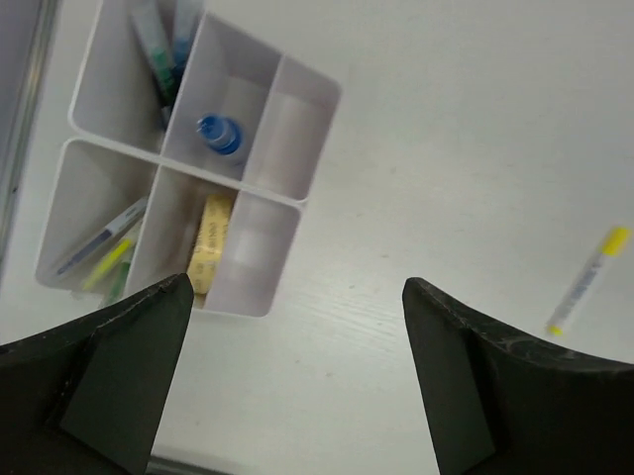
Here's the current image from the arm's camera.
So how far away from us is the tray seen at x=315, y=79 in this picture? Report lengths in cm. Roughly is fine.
Around 28 cm

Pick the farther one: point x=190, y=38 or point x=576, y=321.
Point x=576, y=321

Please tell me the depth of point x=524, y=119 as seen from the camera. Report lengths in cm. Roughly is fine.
Around 36 cm

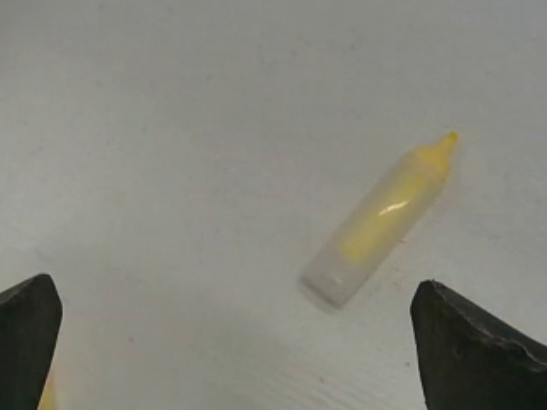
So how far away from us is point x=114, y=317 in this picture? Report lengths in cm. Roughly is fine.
Around 30 cm

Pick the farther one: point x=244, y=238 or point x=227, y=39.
Point x=227, y=39

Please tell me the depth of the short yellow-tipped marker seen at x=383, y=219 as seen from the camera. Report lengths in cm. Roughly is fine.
Around 31 cm

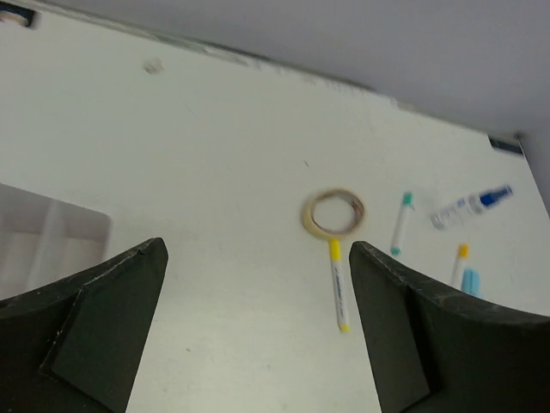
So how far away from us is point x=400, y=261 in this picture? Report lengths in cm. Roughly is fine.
Around 52 cm

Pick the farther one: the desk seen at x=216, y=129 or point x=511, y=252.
Point x=511, y=252

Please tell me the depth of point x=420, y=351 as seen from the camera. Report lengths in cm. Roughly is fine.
Around 8 cm

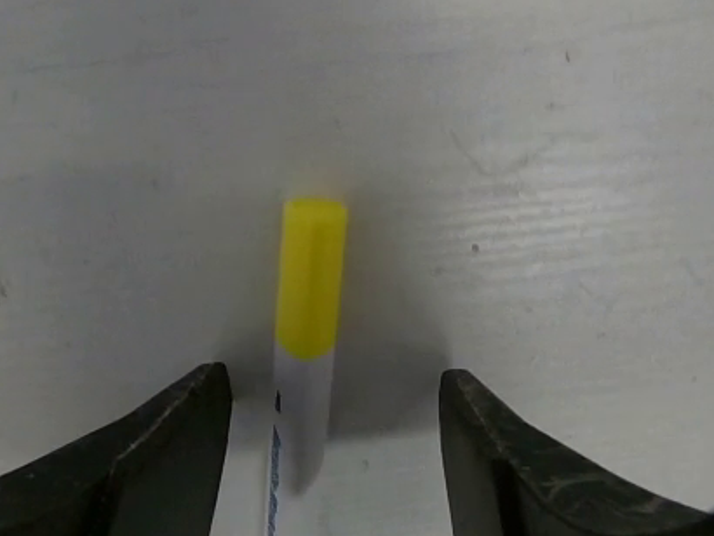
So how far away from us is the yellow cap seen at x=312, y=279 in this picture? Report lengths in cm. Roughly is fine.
Around 14 cm

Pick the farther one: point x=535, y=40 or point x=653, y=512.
Point x=535, y=40

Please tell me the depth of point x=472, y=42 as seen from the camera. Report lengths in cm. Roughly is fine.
Around 13 cm

